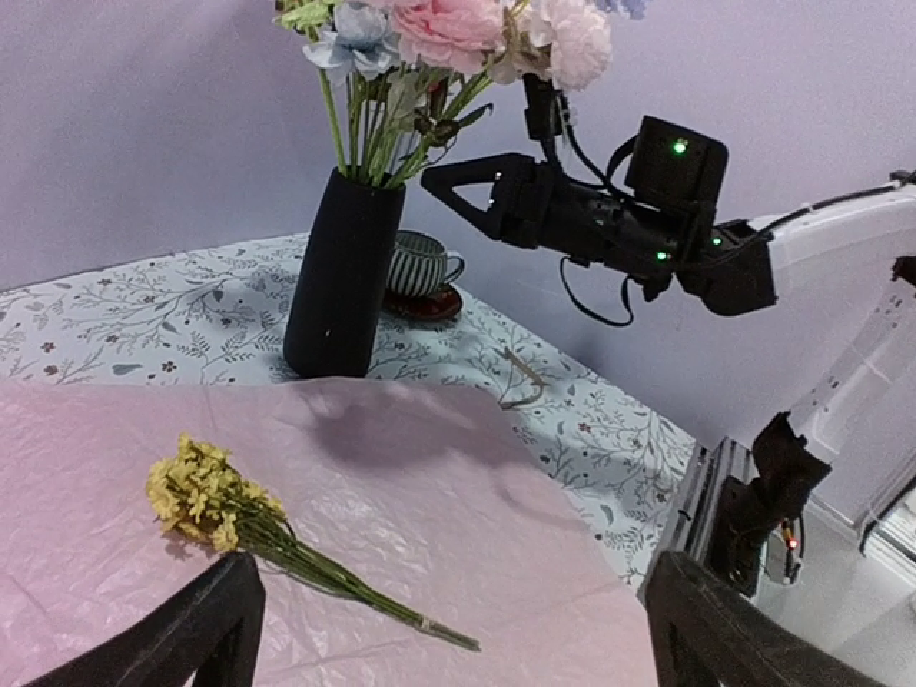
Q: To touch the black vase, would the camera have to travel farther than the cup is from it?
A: No.
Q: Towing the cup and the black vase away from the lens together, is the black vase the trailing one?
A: Yes.
